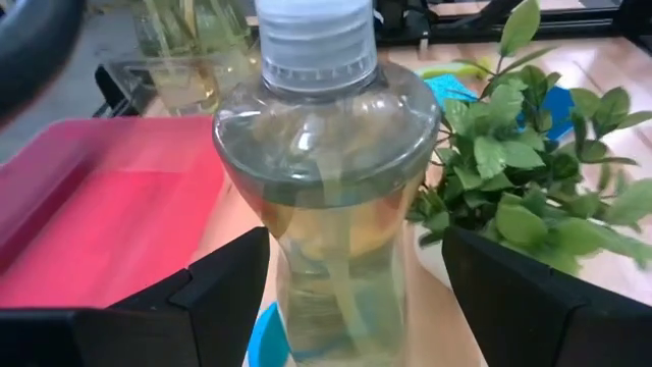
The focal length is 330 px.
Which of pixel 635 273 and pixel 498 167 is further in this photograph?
pixel 635 273

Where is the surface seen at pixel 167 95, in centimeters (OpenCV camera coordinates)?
(-20.3, -11.6, 41.4)

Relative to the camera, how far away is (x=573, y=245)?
133mm

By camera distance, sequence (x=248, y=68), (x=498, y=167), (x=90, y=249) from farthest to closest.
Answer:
1. (x=248, y=68)
2. (x=90, y=249)
3. (x=498, y=167)

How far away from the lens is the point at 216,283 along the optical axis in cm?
6.8

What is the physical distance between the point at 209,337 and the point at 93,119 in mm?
377

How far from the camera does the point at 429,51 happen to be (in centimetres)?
52.1

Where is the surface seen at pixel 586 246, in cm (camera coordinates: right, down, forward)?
(10.3, 2.4, 13.1)

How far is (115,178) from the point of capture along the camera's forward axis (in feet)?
1.224

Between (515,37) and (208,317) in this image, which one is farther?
(515,37)

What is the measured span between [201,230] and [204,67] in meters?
0.214

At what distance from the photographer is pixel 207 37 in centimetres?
39.5

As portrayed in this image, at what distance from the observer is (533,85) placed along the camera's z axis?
0.576 feet

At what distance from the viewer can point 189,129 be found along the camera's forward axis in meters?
0.328

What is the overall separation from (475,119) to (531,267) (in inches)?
3.64

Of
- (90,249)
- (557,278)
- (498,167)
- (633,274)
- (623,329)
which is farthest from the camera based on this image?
(90,249)

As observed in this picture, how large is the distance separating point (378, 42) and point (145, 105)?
1.190ft

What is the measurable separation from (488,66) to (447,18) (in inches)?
5.43

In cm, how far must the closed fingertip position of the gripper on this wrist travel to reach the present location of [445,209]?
8.0

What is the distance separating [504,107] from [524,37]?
0.039 meters

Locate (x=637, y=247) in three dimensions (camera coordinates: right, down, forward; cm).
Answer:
(12.6, 2.5, 13.3)

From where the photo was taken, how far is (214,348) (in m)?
0.068

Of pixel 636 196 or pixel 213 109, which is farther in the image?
pixel 213 109

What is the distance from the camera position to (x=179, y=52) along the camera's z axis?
1.315 ft

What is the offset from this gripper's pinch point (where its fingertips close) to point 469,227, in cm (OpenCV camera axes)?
(6.1, 0.2, 5.6)

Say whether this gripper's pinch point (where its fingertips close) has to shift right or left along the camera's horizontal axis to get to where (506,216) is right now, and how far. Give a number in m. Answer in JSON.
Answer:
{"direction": "right", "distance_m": 0.069}

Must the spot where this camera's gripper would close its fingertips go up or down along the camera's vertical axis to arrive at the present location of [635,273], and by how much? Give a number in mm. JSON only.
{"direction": "down", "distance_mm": 47}
